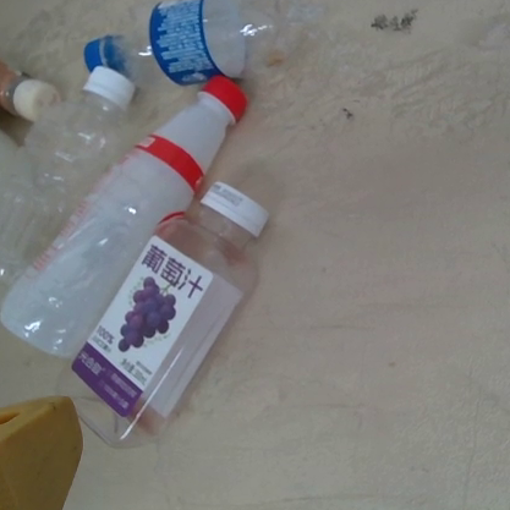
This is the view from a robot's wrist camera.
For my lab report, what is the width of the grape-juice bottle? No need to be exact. About 6 cm
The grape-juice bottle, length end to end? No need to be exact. About 16 cm
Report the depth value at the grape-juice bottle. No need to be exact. About 27 cm
